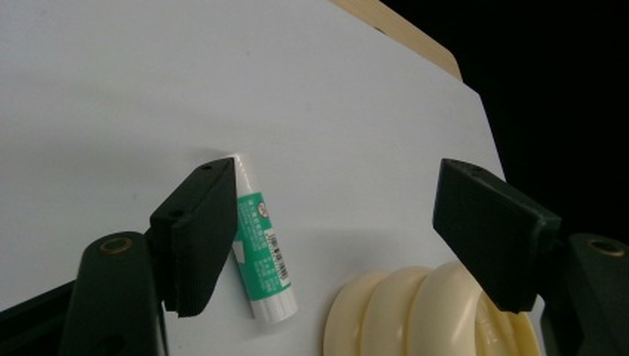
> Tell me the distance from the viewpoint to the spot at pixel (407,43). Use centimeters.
approx. 48.2 centimetres
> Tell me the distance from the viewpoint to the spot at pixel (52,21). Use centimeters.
approx. 16.5 centimetres
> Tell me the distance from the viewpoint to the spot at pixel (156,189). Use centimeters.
approx. 17.5 centimetres
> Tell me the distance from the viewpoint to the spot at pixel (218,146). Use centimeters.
approx. 20.7 centimetres
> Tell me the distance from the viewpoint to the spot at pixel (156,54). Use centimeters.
approx. 19.6 centimetres
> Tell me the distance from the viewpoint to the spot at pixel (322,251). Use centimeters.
approx. 23.6 centimetres
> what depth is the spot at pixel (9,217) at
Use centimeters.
approx. 13.4 centimetres
